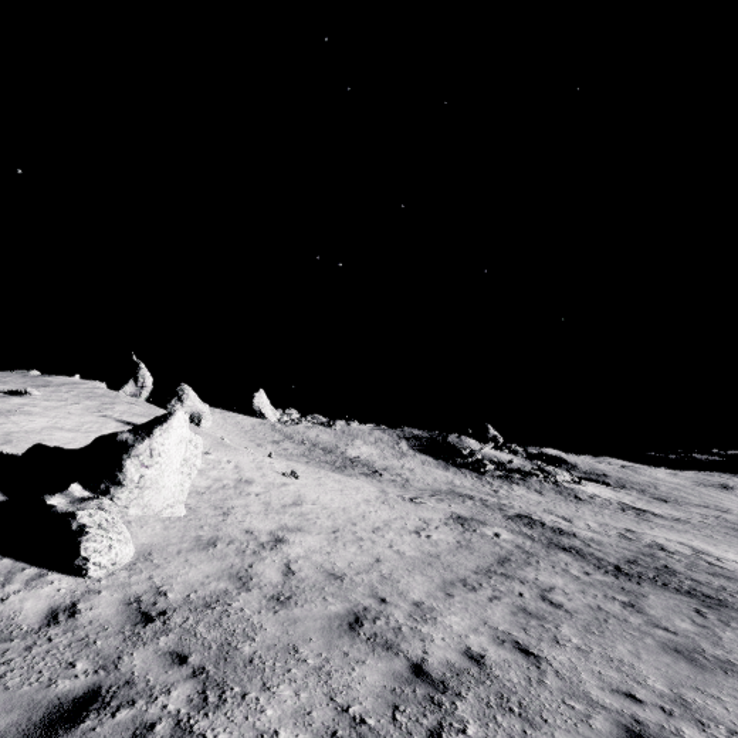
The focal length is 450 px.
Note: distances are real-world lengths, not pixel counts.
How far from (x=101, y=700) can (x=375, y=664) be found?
320 centimetres

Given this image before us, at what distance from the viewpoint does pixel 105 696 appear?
4.63 m

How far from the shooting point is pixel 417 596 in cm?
920

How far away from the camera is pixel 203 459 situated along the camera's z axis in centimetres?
1698

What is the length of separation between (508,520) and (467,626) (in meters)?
15.1

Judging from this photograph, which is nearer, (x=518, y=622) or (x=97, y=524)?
(x=97, y=524)

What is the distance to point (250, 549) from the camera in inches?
401

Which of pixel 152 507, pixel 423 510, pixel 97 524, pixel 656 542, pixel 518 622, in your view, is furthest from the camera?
pixel 656 542

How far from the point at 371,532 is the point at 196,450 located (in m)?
5.78

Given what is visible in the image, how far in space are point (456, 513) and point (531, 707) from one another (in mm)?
15483

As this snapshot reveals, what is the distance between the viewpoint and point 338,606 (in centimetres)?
798

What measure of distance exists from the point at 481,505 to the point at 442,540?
37.7 ft

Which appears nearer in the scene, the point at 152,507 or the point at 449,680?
the point at 449,680

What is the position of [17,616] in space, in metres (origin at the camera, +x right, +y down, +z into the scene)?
(-4.53, 3.22, 5.92)

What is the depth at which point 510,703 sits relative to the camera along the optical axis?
5.57 metres

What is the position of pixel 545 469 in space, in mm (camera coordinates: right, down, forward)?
(17789, 10275, 46158)

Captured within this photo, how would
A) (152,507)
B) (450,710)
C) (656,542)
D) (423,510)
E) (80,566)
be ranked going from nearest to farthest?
(450,710) < (80,566) < (152,507) < (423,510) < (656,542)

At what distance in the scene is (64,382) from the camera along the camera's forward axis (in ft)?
68.0

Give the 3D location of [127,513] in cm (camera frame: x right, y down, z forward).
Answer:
(-539, 325, 1017)

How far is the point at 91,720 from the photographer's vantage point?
13.9 feet

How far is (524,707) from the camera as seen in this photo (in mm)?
5513

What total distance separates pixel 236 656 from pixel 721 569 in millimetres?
19250
